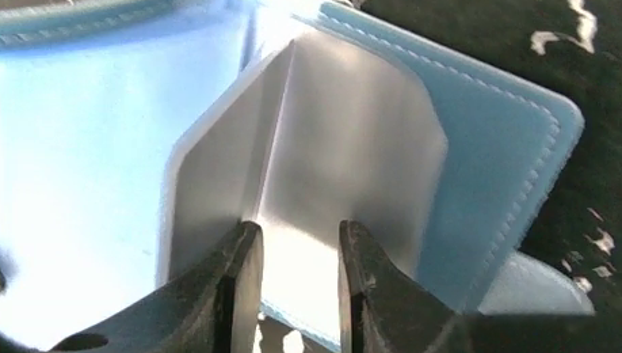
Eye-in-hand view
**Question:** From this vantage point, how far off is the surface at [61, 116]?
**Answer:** 11 cm

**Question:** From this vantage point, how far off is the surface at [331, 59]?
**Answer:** 13 cm

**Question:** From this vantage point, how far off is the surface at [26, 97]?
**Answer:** 10 cm

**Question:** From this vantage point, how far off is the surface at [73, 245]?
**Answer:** 13 cm

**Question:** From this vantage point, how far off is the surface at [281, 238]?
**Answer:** 16 cm

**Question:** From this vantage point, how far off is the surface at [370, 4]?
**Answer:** 12 cm

